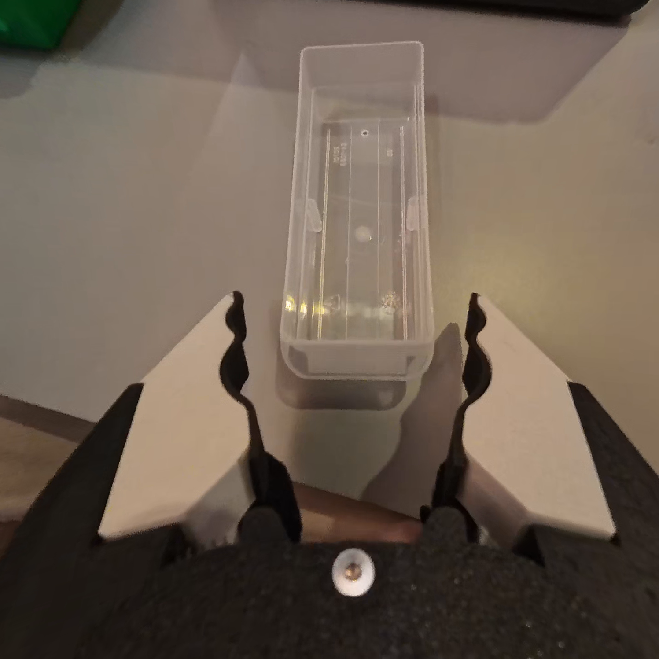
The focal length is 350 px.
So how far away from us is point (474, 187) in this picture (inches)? 7.0 in
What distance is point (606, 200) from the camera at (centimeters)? 16.5 cm
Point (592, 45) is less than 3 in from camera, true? nope
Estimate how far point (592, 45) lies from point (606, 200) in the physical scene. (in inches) 4.0 in
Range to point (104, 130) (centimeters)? 22.2 cm
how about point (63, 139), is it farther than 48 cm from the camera nope
